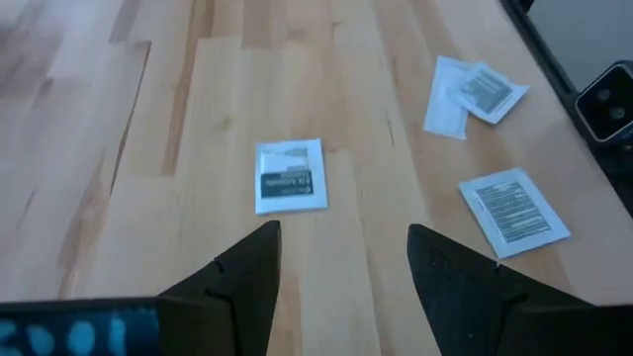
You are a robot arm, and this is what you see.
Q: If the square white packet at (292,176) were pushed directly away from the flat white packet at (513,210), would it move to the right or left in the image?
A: left
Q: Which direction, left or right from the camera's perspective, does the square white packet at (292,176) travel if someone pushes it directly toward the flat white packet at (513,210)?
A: right
